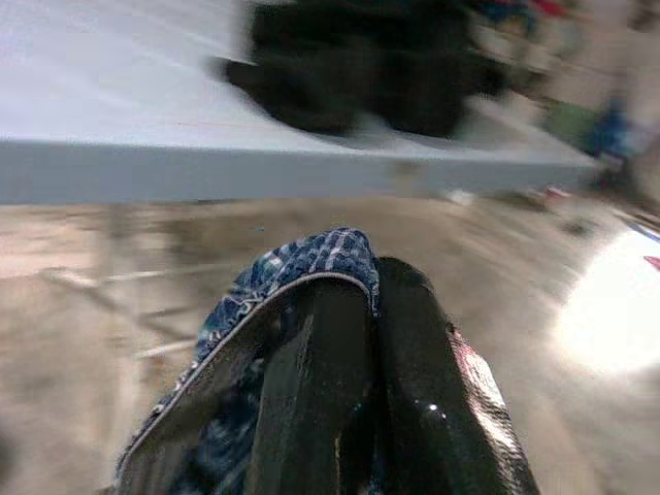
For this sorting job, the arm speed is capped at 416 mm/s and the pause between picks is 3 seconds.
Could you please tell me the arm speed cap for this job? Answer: The arm speed is capped at 416 mm/s.
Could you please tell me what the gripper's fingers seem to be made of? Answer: Glossy black plastic or rubber
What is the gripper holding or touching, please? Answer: A piece of patterned fabric
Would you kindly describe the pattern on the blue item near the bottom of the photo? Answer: It has a checked pattern of pale lines on blue.
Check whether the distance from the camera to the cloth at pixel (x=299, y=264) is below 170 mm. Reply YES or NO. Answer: YES
